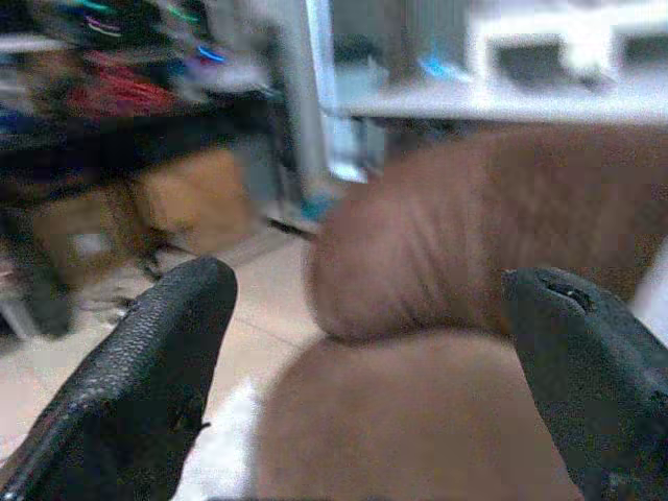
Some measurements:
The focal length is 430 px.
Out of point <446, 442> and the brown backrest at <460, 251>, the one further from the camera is the brown backrest at <460, 251>.
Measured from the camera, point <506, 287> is 9.7 cm away.
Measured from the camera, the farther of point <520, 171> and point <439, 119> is point <439, 119>.
